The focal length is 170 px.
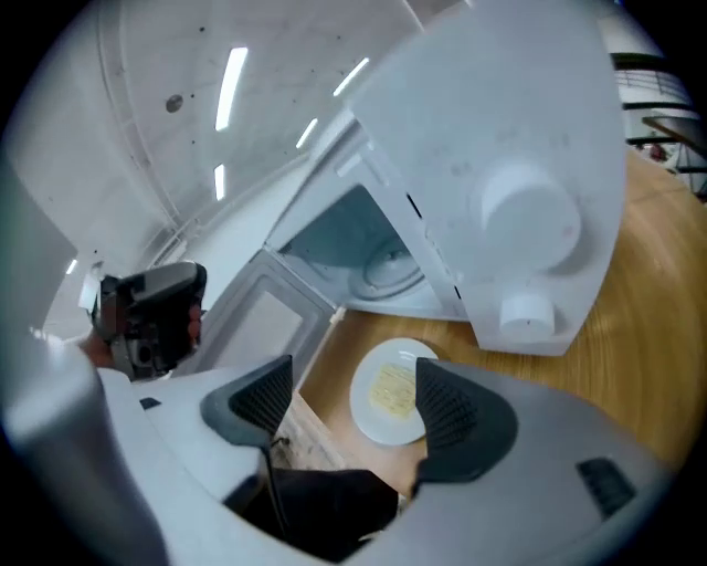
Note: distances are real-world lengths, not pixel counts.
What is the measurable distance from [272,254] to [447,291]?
320 millimetres

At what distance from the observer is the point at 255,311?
301mm

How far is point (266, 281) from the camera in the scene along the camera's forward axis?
1.036 ft

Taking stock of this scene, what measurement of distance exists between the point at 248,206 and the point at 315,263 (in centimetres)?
535.2

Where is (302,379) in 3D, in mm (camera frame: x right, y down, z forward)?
(-124, 237, 352)

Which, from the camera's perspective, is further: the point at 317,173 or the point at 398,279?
the point at 398,279

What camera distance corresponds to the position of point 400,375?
8.82 inches

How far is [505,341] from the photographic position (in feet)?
0.416

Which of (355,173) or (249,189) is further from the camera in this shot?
(249,189)

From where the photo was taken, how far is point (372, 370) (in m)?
0.257

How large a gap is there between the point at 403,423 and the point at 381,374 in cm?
8.3

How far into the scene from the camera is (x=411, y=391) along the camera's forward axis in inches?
7.83

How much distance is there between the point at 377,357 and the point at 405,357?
0.053 m

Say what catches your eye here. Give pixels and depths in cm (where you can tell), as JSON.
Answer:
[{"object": "microwave door", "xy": [260, 315], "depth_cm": 30.6}, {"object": "white microwave", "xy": [498, 189]}]

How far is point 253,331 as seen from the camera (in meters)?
0.295

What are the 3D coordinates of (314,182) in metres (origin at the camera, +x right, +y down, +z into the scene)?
(-0.034, -0.084, 0.130)

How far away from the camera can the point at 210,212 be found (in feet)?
11.291

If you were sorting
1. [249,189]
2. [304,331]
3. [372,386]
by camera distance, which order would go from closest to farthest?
[372,386] < [304,331] < [249,189]
